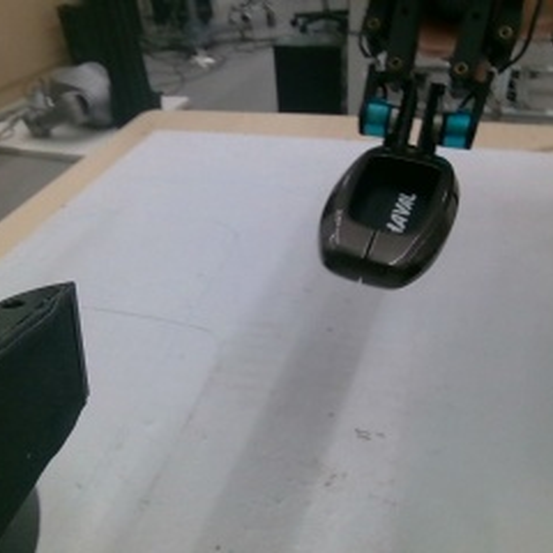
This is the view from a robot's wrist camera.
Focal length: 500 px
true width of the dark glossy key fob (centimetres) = 4.9
